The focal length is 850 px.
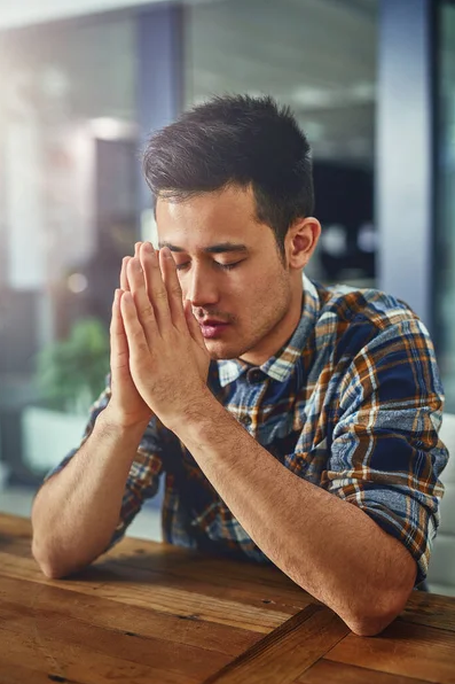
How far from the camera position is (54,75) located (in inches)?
176

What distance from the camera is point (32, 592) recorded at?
4.38 ft

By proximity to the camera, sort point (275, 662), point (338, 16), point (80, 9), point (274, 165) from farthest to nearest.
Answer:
point (338, 16)
point (80, 9)
point (274, 165)
point (275, 662)

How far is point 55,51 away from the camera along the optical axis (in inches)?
175

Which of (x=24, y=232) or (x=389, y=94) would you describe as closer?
(x=389, y=94)

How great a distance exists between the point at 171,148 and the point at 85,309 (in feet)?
9.49

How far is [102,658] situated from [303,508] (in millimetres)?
336

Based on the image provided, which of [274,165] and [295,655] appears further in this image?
[274,165]

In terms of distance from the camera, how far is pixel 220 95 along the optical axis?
5.15 ft

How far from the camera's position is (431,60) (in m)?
3.14

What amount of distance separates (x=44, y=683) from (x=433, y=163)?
103 inches

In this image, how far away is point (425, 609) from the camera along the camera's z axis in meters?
1.24

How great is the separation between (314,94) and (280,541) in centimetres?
613

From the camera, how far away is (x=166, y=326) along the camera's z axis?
1346mm

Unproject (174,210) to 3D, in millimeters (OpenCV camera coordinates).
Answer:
(-89, -221, 1440)

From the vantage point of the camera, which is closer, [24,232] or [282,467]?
[282,467]

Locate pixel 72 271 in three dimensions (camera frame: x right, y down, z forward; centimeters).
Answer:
(-79, -36, 435)

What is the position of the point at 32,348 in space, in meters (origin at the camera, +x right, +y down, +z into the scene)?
(-1.02, 0.03, 4.46)

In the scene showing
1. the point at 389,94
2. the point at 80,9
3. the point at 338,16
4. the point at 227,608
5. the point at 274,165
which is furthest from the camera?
the point at 338,16

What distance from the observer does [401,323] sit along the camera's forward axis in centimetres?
145

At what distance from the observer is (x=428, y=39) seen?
3133 millimetres

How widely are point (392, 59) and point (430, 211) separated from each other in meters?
0.59

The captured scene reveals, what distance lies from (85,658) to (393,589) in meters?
0.42
